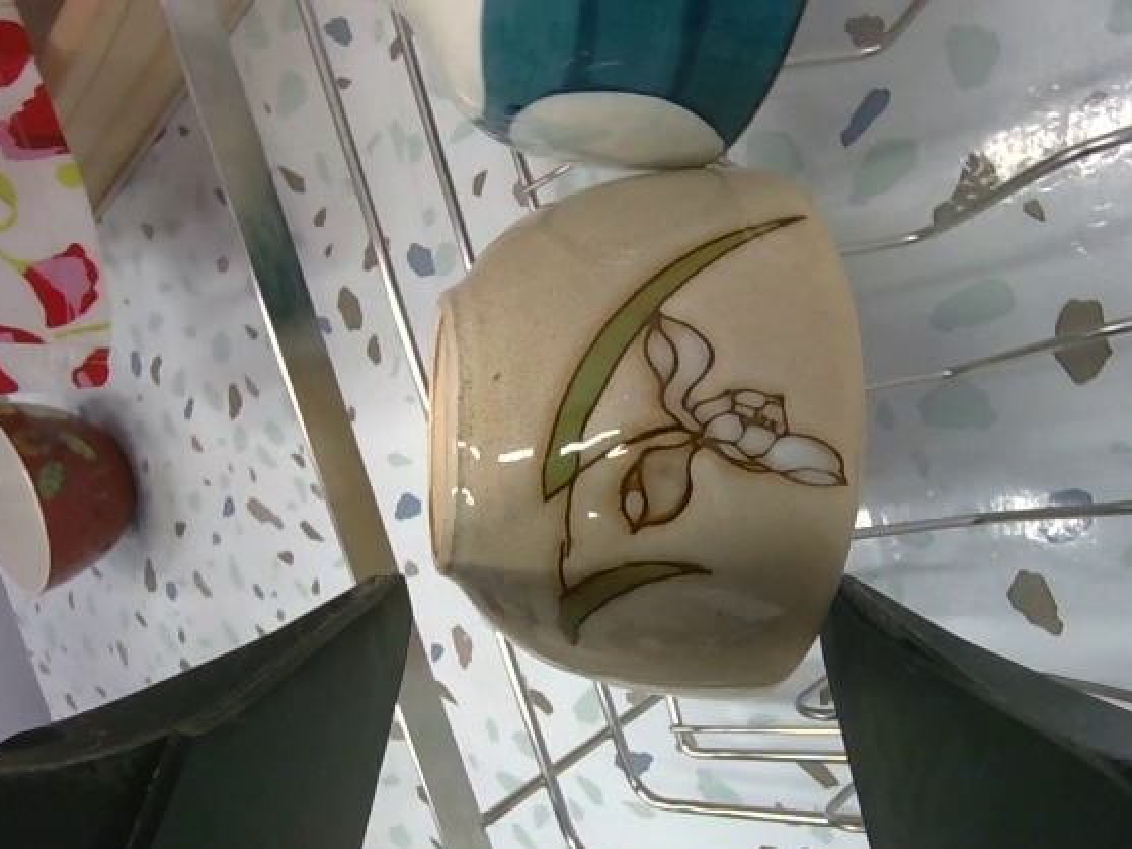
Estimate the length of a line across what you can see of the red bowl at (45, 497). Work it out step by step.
Real size ≈ 9.8 cm
Edges: (7, 406), (87, 566)
Size in the image = √((87 - 7)² + (566 - 406)²) = 179 px
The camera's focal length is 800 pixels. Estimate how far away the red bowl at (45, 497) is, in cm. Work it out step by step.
Distance = focal length · real size / size in the image = 800 · 9.8 / 179 = 43.8 cm
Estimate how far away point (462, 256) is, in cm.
27.5
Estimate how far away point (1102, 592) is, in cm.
20.8
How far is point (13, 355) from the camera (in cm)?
25.7
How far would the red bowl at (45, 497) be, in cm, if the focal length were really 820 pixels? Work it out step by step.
Distance = focal length · real size / size in the image = 820 · 9.8 / 179 = 44.9 cm
